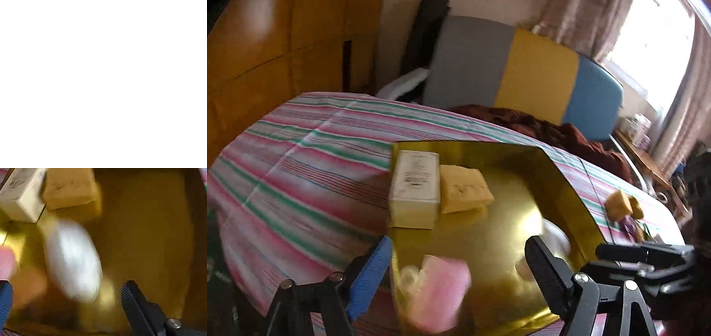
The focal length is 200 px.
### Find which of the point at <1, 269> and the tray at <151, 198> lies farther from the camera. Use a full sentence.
Out of the point at <1, 269> and the tray at <151, 198>, the one further from the camera is the tray at <151, 198>.

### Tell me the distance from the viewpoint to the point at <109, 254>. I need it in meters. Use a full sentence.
In this image, the depth of the point at <109, 254> is roughly 0.233 m.

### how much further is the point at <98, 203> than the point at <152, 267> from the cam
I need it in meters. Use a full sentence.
The offset in depth of the point at <98, 203> relative to the point at <152, 267> is 0.050 m.

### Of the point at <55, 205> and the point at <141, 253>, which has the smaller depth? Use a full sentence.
The nearer to the camera, of the point at <55, 205> and the point at <141, 253>, is the point at <141, 253>.

